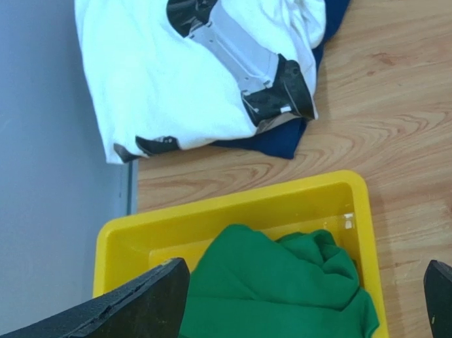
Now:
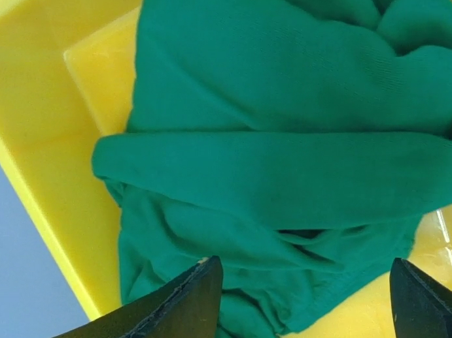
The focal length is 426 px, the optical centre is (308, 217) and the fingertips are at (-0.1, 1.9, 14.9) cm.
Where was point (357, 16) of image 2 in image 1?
[314, 260]
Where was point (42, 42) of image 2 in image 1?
[146, 242]
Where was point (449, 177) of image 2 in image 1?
[340, 333]
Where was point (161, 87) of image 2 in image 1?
[211, 274]
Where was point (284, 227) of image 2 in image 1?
out of view
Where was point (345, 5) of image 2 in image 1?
[311, 256]
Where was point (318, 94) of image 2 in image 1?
[291, 287]
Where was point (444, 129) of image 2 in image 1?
[339, 308]
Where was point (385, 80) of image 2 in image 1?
[318, 283]
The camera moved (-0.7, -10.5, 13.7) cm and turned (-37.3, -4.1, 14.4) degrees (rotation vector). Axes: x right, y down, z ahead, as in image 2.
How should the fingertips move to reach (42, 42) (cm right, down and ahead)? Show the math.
In image 1: (146, 242)
Lens distortion: small
With the camera's turn undone = (146, 242) rotated by (37.3, 4.1, -14.4) degrees = (132, -16)
Disparity in x = 132 - 42 = 90 px
Pixels from centre = 132 - 308 = -176 px
Depth = (focal length * move right - pixels from centre * move ahead) / disparity = (426 * (-0.7) - (-176) * 13.7) / 90 = (-298.2 - (-2411.2)) / 90 = 2113 / 90 = 23.5 cm
Right of the camera ≈ -14.9 cm
Down from the camera ≈ -9.8 cm
Offset = (right, down, depth) - fingertips = (-14.9, -9.8, 23.5) - (-0.1, 1.9, 14.9) = (-14.8, -11.7, 8.6) cm
Between the fingers? no
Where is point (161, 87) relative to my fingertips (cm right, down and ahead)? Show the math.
In image 1: (211, 274)
Lens distortion: small
With the camera's turn undone = (211, 274) rotated by (37.3, 4.1, -14.4) degrees = (214, 2)
Disparity in y = 2 - 87 = -85 px
Pixels from centre = 2 - 217 = -215 px
Depth = (focal length * move down - pixels from centre * move ahead) / disparity = (426 * (-10.5) - (-215) * 13.7) / (-85) = (-4473 - (-2945.5)) / (-85) = -1527.5 / (-85) = 18.0 cm
Right of the camera = (x - centre x) * depth / focal length = (161 - 308) * 18.0 / 426 = -6.2 cm
Down from the camera = (y - centre y) * depth / focal length = (87 - 217) * 18.0 / 426 = -5.5 cm
Offset = (right, down, depth) - fingertips = (-6.2, -5.5, 18.0) - (-0.1, 1.9, 14.9) = (-6.1, -7.4, 3.1) cm
Between the fingers? no
